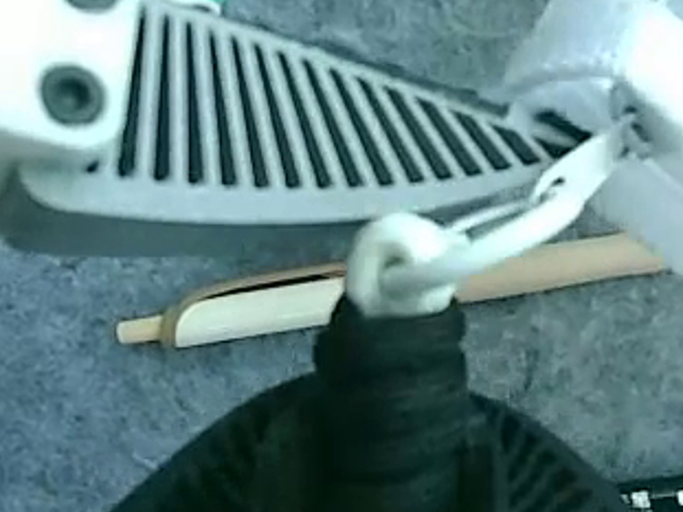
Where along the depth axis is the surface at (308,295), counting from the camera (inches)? approx. 9.3 in
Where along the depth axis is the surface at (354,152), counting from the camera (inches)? approx. 4.2 in
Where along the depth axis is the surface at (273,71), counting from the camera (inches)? approx. 4.2 in
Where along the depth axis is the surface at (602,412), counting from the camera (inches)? approx. 9.6 in
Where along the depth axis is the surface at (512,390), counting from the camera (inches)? approx. 9.6 in
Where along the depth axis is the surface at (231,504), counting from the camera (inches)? approx. 4.1 in
